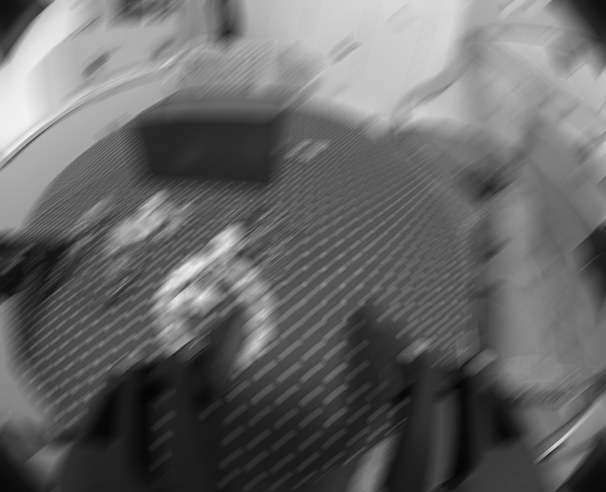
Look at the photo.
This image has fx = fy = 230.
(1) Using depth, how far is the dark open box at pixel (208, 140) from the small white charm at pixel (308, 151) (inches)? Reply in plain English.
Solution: Straight-line distance, the dark open box at pixel (208, 140) to the small white charm at pixel (308, 151): 4.7in.
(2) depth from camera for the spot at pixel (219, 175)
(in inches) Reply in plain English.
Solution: The depth of the spot at pixel (219, 175) is 7.4in.
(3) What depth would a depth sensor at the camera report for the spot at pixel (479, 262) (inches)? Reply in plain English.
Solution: The range from the camera to the spot at pixel (479, 262) is 22.1in.
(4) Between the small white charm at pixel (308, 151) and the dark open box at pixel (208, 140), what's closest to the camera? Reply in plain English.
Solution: Comparing the small white charm at pixel (308, 151) with the dark open box at pixel (208, 140), the nearer to the camera is the dark open box.
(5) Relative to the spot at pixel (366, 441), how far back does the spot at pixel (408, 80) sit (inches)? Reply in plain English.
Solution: Relative to the camera, the spot at pixel (408, 80) is deeper than the spot at pixel (366, 441) by 43.5in.
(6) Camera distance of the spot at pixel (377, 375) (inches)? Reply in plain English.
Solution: The z-distance from the camera to the spot at pixel (377, 375) is 2.8in.
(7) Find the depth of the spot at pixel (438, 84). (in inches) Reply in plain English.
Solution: In this image, the depth of the spot at pixel (438, 84) is roughly 44.0in.
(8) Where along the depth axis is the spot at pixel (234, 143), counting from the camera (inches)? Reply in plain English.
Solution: The spot at pixel (234, 143) lies at roughly 6.5in from the camera.
